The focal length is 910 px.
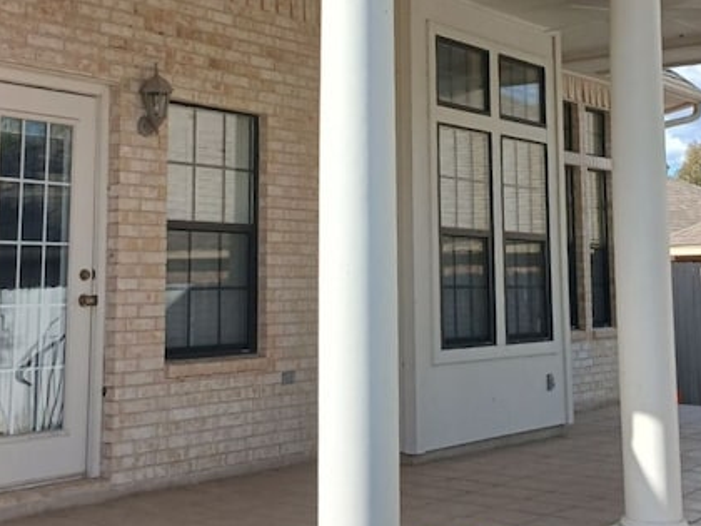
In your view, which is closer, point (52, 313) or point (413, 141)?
point (52, 313)

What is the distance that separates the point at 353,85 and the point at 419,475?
3.80 m

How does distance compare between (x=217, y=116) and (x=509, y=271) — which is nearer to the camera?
(x=217, y=116)

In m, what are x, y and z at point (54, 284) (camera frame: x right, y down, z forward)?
(-1.75, 0.13, 5.34)

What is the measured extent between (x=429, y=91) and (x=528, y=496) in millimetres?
3071

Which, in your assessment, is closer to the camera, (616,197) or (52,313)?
(616,197)

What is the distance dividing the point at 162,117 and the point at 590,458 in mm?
3930

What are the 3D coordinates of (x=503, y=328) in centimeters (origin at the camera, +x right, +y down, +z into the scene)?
(124, 53, 743)

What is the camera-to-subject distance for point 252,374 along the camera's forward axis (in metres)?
6.26

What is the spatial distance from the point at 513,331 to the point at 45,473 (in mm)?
3994

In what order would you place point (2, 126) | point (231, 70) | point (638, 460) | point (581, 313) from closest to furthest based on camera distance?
point (638, 460), point (2, 126), point (231, 70), point (581, 313)

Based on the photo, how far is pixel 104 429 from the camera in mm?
5429

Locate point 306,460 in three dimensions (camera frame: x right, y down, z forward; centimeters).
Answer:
(-32, 143, 661)

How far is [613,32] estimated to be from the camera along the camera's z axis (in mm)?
4463

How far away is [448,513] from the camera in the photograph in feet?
16.4

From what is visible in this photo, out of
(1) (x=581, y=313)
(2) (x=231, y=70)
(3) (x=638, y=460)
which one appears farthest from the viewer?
(1) (x=581, y=313)

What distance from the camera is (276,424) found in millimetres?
6407

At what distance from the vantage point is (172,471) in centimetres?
572

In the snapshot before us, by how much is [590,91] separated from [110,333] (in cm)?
664

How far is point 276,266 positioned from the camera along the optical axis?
6487 millimetres

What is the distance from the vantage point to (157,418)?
565cm

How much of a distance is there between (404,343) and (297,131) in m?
1.74

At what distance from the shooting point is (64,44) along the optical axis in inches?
208
